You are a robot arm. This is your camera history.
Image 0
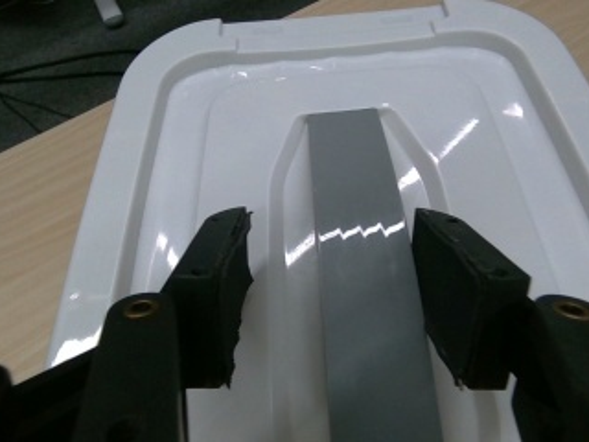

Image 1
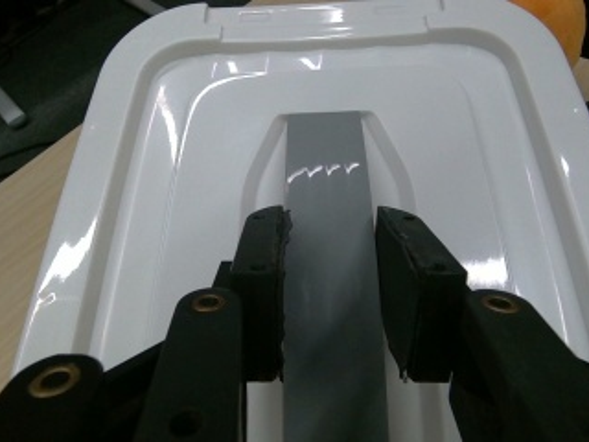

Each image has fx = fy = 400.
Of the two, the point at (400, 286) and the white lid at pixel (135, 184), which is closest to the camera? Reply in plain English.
Checking the point at (400, 286) against the white lid at pixel (135, 184), the one with less depth is the point at (400, 286).
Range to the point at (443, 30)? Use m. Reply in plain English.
Relative to the camera, the point at (443, 30) sits at a depth of 0.19 metres.
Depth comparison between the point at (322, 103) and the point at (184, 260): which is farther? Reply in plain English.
Between the point at (184, 260) and the point at (322, 103), the one that lies farther from the camera is the point at (322, 103).
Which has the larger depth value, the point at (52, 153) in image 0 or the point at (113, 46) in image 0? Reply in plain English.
Comparing the point at (113, 46) in image 0 and the point at (52, 153) in image 0, the more distant object is the point at (113, 46) in image 0.
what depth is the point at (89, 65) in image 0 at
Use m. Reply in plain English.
The estimated depth of the point at (89, 65) in image 0 from the camera is 1.35 metres.
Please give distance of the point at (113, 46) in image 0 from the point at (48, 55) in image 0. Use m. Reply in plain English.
Going straight from the point at (113, 46) in image 0 to the point at (48, 55) in image 0 covers 0.23 metres.
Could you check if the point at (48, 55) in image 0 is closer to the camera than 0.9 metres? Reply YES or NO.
NO.
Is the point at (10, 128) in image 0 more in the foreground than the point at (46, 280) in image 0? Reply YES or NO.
NO.
